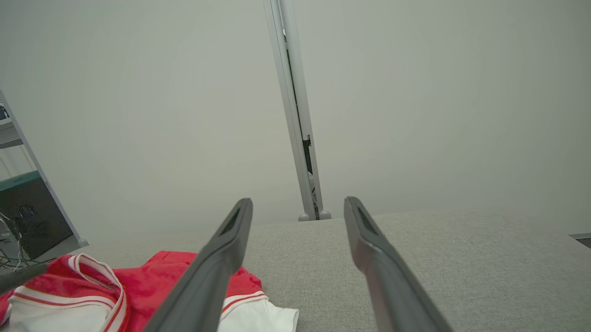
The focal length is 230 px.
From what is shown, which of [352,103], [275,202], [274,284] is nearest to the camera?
[274,284]

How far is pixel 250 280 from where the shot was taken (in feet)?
0.94

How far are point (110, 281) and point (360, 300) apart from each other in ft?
1.01

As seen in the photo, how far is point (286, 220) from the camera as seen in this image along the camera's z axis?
0.80 meters

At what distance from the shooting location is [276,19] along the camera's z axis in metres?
0.60

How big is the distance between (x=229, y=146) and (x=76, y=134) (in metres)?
0.56

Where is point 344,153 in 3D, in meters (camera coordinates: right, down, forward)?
(0.150, -0.092, 0.703)

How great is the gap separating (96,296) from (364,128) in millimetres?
668

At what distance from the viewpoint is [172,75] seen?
2.198 feet

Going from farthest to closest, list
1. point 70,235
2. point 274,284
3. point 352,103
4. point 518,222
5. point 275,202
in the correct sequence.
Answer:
1. point 70,235
2. point 275,202
3. point 352,103
4. point 518,222
5. point 274,284

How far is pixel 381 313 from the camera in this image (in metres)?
0.07

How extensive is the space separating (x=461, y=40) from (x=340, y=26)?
30.6 cm

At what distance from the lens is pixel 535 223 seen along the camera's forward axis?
35.8 centimetres

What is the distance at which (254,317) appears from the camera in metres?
0.22

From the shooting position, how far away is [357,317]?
24.4 cm

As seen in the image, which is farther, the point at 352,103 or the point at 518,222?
the point at 352,103

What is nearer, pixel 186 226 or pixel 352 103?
pixel 352 103

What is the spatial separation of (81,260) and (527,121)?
0.98 meters

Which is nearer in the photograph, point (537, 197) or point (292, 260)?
point (292, 260)

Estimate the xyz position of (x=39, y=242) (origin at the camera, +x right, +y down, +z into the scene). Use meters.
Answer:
(-1.714, 0.404, 1.439)

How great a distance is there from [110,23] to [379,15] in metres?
0.75

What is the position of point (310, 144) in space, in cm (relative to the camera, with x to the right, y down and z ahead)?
(4.5, -12.0, 71.0)

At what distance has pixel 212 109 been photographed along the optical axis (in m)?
0.69
